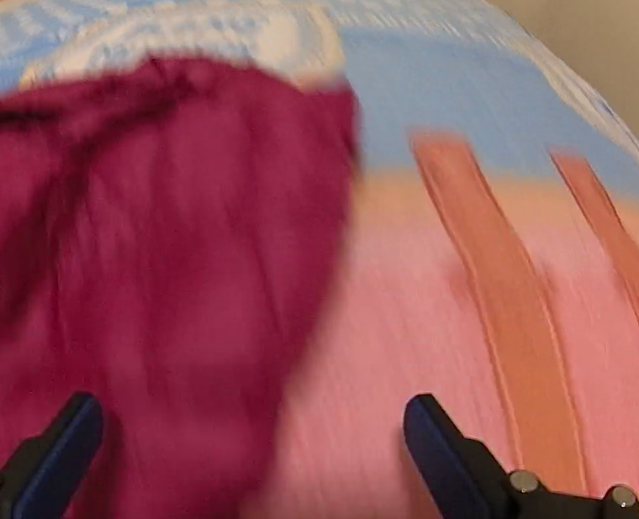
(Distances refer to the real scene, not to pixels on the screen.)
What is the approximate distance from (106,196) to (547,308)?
0.21 meters

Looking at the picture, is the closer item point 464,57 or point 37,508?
point 37,508

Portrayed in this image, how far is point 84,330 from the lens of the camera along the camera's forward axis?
0.406 ft

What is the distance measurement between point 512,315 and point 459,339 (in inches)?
1.34

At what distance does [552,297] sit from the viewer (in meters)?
0.18

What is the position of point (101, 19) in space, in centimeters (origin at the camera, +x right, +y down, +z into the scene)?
(-28.1, -34.2, 42.5)

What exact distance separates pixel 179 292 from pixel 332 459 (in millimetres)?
78

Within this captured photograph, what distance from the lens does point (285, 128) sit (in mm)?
187

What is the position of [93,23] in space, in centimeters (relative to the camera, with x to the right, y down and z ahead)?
(-28.7, -33.1, 41.4)

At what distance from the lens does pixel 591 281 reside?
19.3 centimetres

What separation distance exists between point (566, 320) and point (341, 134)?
0.481ft

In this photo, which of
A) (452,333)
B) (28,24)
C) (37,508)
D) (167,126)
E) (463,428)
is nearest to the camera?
(37,508)

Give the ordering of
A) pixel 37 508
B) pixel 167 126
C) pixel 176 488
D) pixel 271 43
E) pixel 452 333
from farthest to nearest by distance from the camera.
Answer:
pixel 271 43, pixel 167 126, pixel 452 333, pixel 176 488, pixel 37 508

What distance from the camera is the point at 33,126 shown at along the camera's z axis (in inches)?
7.31

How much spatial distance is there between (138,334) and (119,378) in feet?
0.05

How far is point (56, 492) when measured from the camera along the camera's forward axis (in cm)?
6.5

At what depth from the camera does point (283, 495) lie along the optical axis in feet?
0.38

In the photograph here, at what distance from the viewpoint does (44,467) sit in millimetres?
63

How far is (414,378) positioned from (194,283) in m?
0.09

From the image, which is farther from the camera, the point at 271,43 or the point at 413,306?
the point at 271,43

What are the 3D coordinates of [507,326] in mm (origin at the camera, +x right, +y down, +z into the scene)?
(87, 28, 168)

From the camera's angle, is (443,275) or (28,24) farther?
(28,24)

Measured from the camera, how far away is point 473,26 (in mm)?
484
